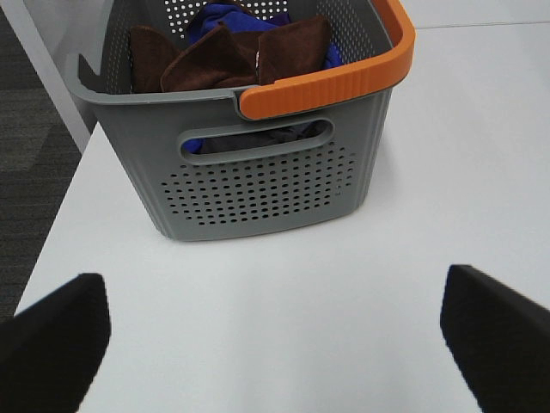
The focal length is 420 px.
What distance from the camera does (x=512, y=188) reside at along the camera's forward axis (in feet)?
1.508

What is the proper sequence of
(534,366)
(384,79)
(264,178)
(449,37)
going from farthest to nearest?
(449,37) → (264,178) → (384,79) → (534,366)

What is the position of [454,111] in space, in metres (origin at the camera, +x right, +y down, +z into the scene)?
(0.232, -0.098, 0.549)

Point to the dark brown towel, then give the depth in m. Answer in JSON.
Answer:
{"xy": [232, 52], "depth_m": 0.478}

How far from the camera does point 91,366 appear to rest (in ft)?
0.360

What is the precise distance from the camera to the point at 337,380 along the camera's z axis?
34.0cm

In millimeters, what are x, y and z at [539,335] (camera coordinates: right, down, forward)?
(52, 29, 83)

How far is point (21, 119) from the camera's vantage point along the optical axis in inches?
66.34

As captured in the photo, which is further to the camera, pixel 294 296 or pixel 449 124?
pixel 449 124

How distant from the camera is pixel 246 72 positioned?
0.496 m

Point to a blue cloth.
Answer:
[225,16]

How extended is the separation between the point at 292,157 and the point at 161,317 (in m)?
0.187

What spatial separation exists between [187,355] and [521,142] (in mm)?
439

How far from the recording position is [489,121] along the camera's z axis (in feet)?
1.749

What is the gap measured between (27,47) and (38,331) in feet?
1.700

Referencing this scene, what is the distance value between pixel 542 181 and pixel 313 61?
28.7cm

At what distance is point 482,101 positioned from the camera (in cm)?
55.9

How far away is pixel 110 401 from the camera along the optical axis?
33.9cm

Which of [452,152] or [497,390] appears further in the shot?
[452,152]
